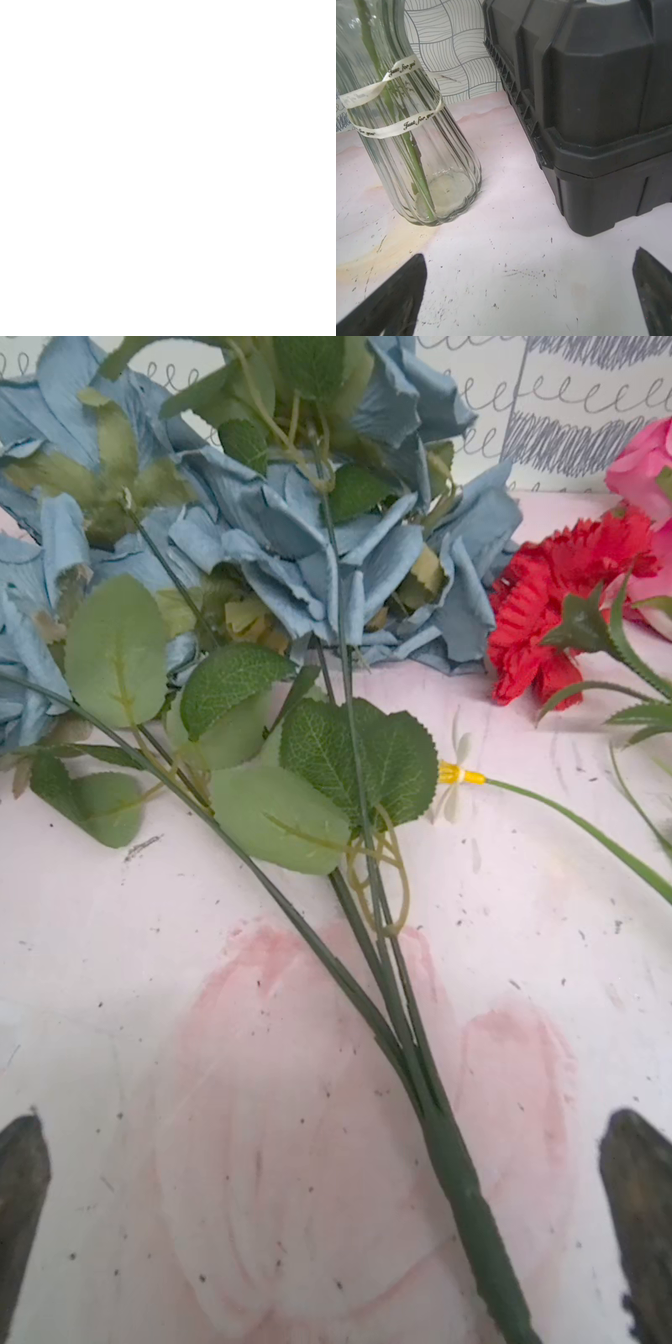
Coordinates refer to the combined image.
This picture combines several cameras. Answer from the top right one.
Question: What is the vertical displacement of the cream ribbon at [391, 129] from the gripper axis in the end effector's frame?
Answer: Target offset 0.021 meters up.

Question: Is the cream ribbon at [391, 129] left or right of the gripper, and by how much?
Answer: About 0.111 meters to the left.

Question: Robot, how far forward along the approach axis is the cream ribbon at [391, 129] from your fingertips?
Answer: About 0.095 meters along the axis.

